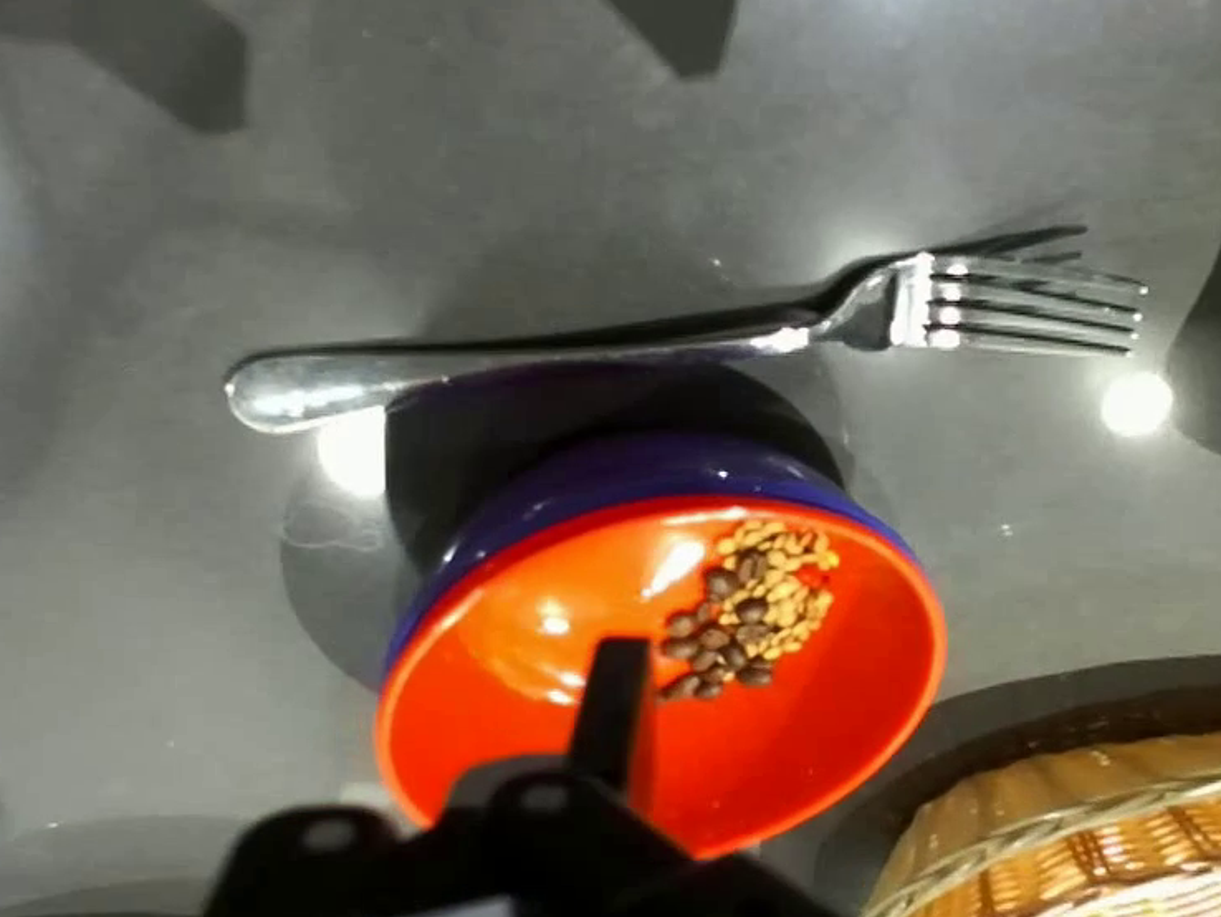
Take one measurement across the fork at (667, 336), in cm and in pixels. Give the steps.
Physical size: about 21.7 cm
Edges: (227, 378), (1145, 291)
Size in the image = sqrt((1145 - 227)^2 + (378 - 291)^2) = 922 px
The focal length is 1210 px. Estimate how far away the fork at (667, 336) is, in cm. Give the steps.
Depth = focal length * physical size / size in the image = 1210 * 21.7 / 922 = 28.5 cm
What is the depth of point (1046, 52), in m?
0.26
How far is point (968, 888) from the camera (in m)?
0.39
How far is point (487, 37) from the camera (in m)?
0.23
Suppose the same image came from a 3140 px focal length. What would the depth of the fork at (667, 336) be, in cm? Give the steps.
Depth = focal length * physical size / size in the image = 3140 * 21.7 / 922 = 73.9 cm
